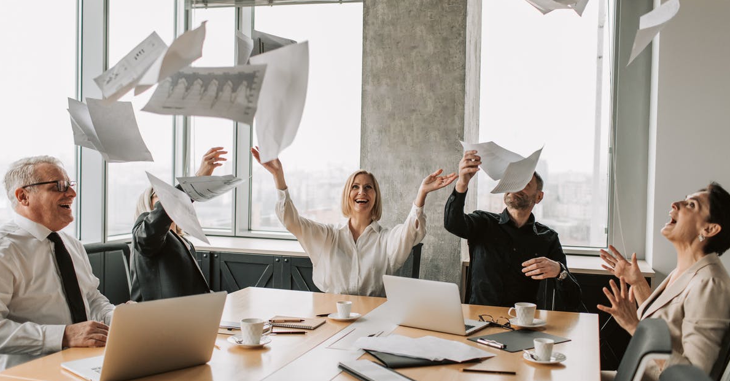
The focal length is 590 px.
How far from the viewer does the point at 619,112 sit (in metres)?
4.04

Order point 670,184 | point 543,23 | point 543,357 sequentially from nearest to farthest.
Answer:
point 543,357
point 670,184
point 543,23

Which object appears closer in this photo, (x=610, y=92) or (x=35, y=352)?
(x=35, y=352)

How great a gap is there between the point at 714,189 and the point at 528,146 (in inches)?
83.8

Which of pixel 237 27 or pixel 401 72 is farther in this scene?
pixel 237 27

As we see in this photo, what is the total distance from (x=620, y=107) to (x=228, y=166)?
3023 millimetres

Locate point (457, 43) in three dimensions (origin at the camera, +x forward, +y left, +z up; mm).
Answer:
(3758, -589, 936)

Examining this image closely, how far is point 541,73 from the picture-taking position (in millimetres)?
4247

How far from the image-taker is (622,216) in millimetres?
4052

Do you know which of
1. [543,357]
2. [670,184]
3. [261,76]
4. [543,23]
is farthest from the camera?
[543,23]

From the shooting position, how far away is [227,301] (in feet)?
8.91

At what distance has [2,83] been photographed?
3.32 metres

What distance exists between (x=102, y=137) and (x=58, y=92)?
2.70 metres

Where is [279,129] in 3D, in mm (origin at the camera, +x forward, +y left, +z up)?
(1045, 151, 107)

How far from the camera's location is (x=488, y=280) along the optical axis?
3082 millimetres

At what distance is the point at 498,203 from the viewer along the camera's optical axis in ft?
13.8

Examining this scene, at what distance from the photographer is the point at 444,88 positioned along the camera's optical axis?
149 inches

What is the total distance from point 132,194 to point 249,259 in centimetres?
100

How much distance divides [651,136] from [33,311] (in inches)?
140

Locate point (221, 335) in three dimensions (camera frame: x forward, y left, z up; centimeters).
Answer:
(214, 52, -52)

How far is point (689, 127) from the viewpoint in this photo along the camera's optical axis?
3.51 metres

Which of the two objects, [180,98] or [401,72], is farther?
[401,72]

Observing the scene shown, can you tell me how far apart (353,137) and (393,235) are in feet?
5.52
